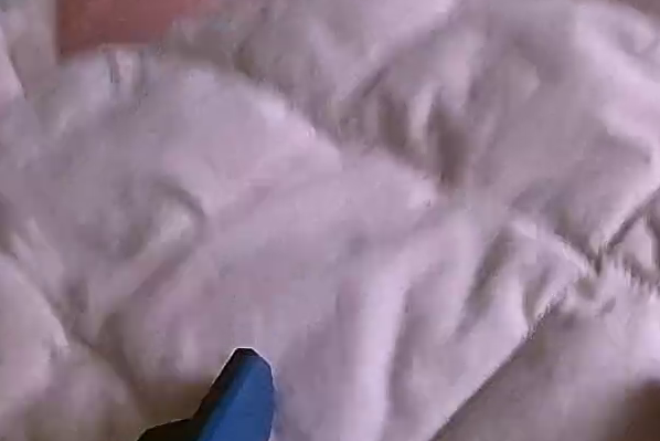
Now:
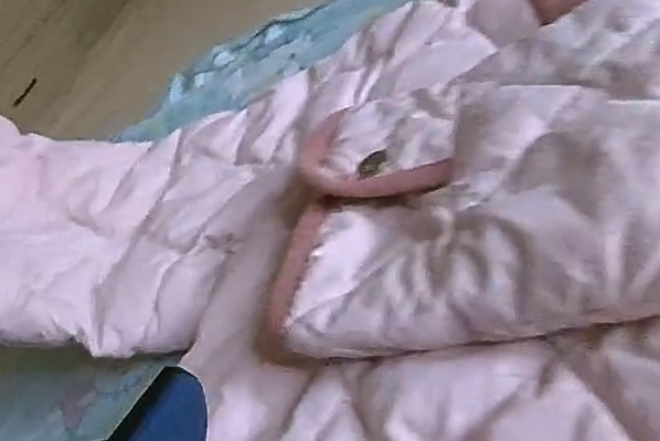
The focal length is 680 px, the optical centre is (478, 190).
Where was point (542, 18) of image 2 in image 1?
[61, 60]
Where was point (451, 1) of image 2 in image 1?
[6, 20]
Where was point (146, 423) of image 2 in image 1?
on the gripper
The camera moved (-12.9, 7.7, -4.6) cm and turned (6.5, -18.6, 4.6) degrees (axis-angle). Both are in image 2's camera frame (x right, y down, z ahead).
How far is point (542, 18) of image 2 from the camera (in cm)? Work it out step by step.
Same point in image 1: (61, 60)
Lens distortion: too large to triangulate
Depth by eye ~ 35.0 cm
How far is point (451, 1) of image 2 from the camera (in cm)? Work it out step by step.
Same point in image 1: (6, 20)
Lens distortion: too large to triangulate
Depth by eye ~ 39.8 cm
